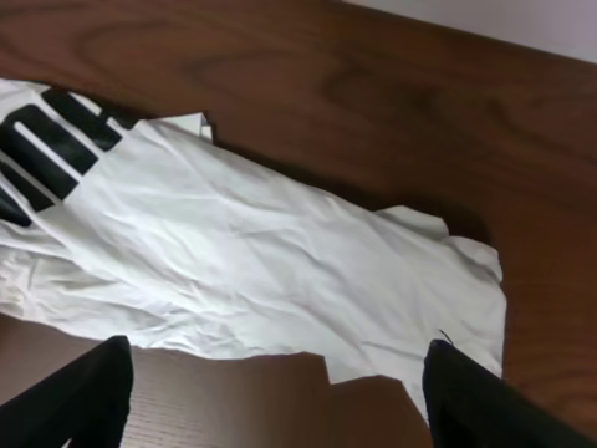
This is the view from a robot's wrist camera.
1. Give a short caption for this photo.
Crumpled white fabric on a wooden surface
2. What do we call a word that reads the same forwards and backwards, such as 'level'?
A word that reads the same in both directions is called a palindrome.
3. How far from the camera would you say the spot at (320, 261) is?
14.1 inches
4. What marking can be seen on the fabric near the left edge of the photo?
It has bold black blocks with pale stripes between them.
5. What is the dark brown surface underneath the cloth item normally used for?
Setting things on
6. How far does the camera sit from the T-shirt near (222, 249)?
13.8 inches
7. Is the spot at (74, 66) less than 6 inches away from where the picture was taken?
No
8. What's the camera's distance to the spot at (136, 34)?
15.0 inches
